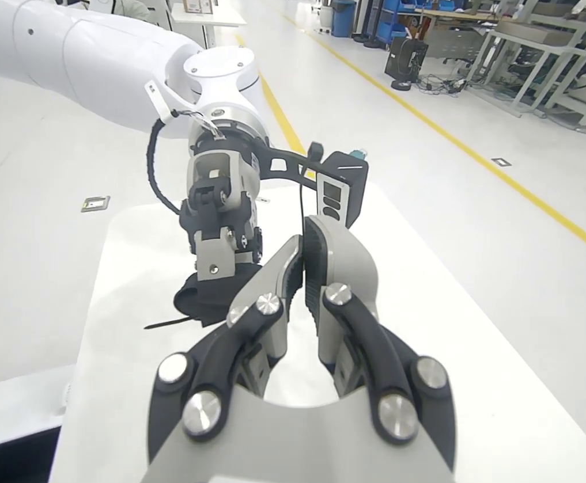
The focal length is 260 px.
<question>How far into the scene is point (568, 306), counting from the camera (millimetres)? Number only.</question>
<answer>1203</answer>
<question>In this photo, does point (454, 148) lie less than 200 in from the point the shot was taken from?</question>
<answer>yes</answer>
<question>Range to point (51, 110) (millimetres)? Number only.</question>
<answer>2196</answer>
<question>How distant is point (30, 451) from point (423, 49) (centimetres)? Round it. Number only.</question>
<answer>431</answer>
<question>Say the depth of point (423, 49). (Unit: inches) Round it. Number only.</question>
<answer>119</answer>
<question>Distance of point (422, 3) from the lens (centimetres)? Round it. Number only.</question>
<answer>370</answer>
